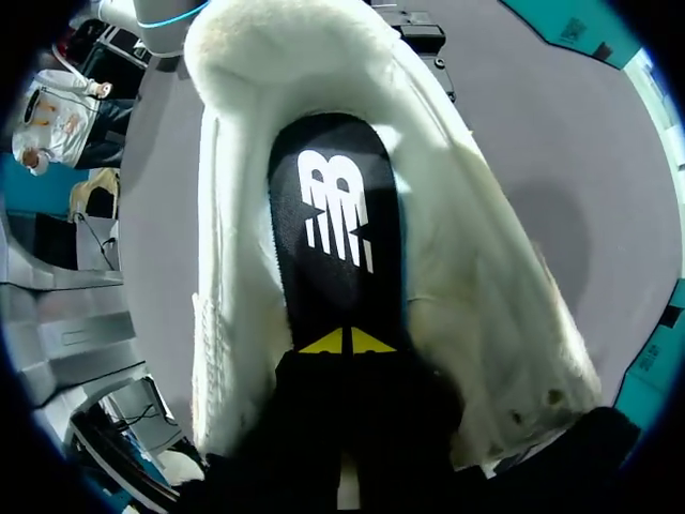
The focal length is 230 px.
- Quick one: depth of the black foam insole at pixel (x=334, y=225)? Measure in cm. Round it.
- 10 centimetres
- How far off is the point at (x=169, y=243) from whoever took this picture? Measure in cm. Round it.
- 17 centimetres
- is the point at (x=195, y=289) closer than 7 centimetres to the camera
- No
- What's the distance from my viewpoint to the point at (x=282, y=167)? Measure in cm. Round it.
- 10 centimetres
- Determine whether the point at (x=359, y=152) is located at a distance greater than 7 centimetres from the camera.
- Yes
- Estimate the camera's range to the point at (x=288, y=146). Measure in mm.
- 95 millimetres
